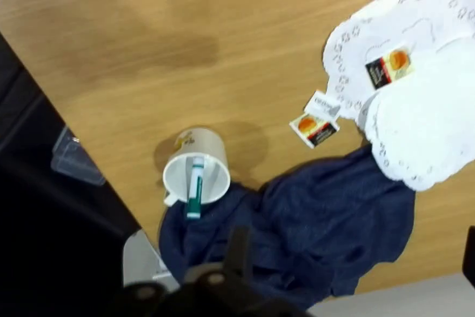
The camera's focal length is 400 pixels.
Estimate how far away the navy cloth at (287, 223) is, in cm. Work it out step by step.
Actual size ≈ 24.9 cm
Edge pixels: (275, 178), (310, 305)
Apparent size = √((310 − 275)² + (305 − 178)²) = 132 px
Depth = focal length × actual size / apparent size = 400 × 24.9 / 132 = 75.5 cm
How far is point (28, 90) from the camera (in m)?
1.14
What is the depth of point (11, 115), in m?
1.07
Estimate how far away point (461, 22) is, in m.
0.55
